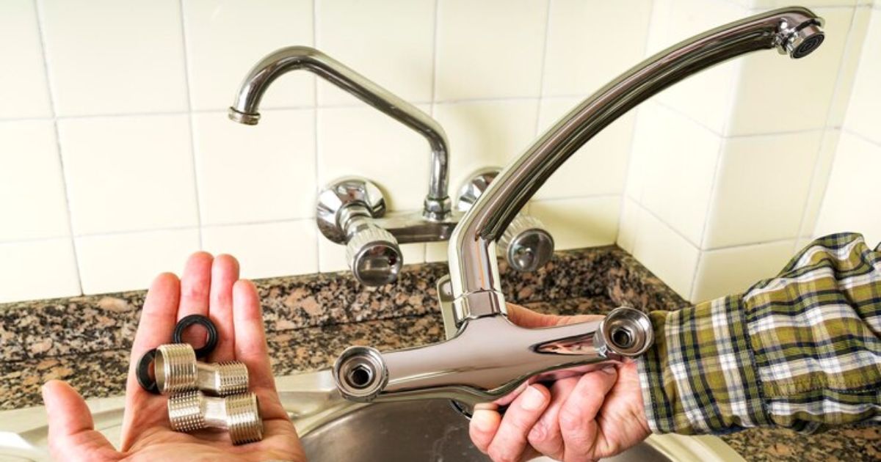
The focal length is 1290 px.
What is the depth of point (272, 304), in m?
0.917
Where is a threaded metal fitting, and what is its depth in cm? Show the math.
Location: (197, 372)
Edges: (154, 364), (247, 383)
Span in the image = sqrt((247 - 154)^2 + (383 - 364)^2) = 95 px
True span ≈ 5.4 cm
Distance from the camera = focal length * true span / span in the image = 1290 * 5.4 / 95 = 73.3 cm
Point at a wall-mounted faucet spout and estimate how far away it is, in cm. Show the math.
Location: (586, 126)
Edges: (449, 260), (798, 7)
Span in the image = sqrt((798 - 449)^2 + (260 - 7)^2) = 431 px
True span ≈ 23.6 cm
Distance from the camera = focal length * true span / span in the image = 1290 * 23.6 / 431 = 70.6 cm
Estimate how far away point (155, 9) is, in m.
0.813
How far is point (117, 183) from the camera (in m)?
0.854
